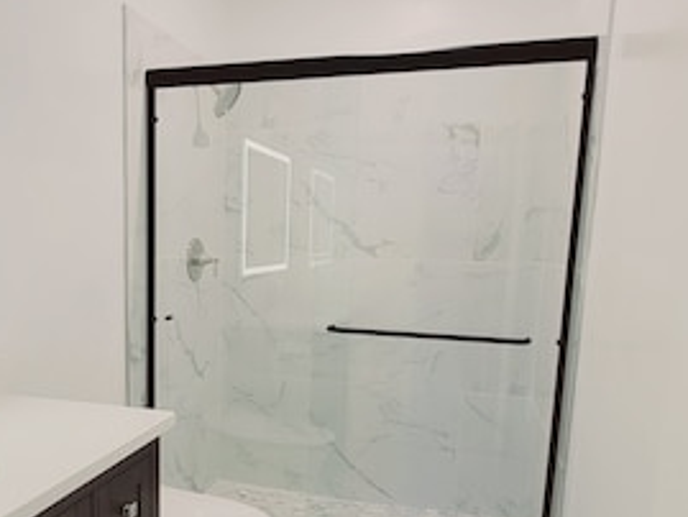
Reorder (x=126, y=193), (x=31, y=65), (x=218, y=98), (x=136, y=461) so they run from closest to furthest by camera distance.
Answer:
(x=136, y=461), (x=31, y=65), (x=126, y=193), (x=218, y=98)

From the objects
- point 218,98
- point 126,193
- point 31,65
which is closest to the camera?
point 31,65

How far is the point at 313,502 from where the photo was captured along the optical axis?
9.90 feet

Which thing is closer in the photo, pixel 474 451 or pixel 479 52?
pixel 479 52

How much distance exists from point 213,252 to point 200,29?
882 mm

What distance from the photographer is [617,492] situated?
1.50 m

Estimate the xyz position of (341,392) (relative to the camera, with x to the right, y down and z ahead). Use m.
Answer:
(-0.03, 0.63, 3.14)

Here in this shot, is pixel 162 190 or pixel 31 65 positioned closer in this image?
pixel 31 65

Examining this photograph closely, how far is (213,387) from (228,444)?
1.01ft

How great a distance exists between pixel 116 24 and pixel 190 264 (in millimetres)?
961

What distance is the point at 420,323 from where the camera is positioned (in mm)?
3080

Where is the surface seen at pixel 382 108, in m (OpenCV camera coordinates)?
(0.13, -0.62, 3.07)

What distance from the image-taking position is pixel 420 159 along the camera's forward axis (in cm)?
307

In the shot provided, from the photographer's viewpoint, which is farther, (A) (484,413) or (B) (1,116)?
(A) (484,413)

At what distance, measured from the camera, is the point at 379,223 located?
10.2 ft

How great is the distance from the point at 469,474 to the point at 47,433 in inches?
83.3

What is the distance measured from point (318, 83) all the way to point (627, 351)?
196 cm

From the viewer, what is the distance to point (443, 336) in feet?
10.0

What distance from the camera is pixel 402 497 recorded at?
9.93 feet

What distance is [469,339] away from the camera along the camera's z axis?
3.01 m

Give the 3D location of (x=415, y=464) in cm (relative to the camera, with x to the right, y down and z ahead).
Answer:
(30, 93, 305)

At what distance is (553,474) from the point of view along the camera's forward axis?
7.38 feet

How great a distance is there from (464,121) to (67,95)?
1.69m
